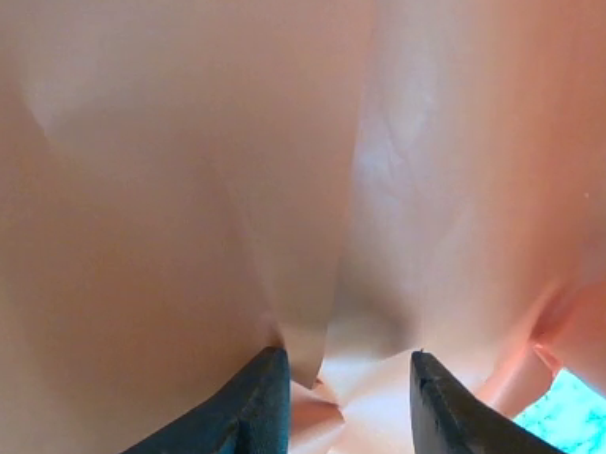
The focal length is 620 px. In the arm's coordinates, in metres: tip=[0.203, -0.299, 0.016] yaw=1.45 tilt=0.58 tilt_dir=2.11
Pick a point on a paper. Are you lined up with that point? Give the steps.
Paper: at (364, 139)
Where the gripper would land: (338, 350)
Gap right in the image ~ 0.005 m
Gap up in the image ~ 0.054 m
Image right, in the arm's axes = (cos(yaw), sin(yaw)) = (cos(1.45), sin(1.45)) = (0.121, 0.993)
Image up, in the arm's axes = (-sin(yaw), cos(yaw)) = (-0.993, 0.121)
Move = gap right * image right + gap up * image up = 0.005 * (0.121, 0.993) + 0.054 * (-0.993, 0.121) = (-0.053, 0.011) m
Target = tip + move = (0.203, -0.299) + (-0.053, 0.011) = (0.150, -0.288) m
Distance to move = sqrt((-0.053)**2 + 0.011**2) = 0.054 m
Lined up (within 0.02 m)? 0.054 >= 0.02, so no
